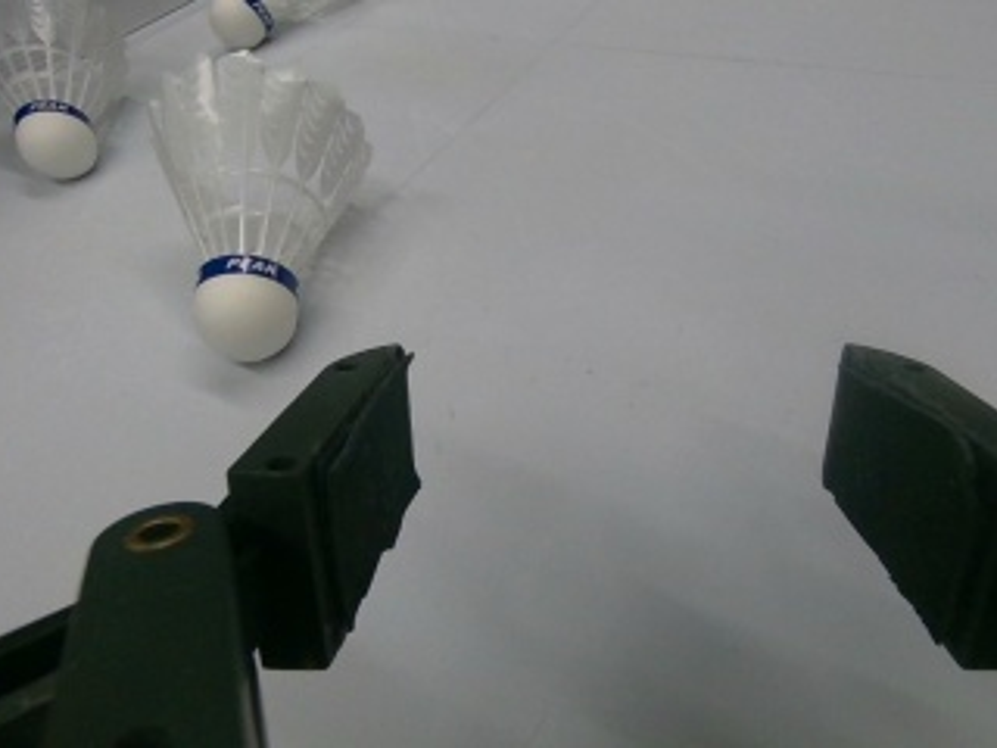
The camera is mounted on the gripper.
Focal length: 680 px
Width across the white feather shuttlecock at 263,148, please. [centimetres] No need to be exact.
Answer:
5
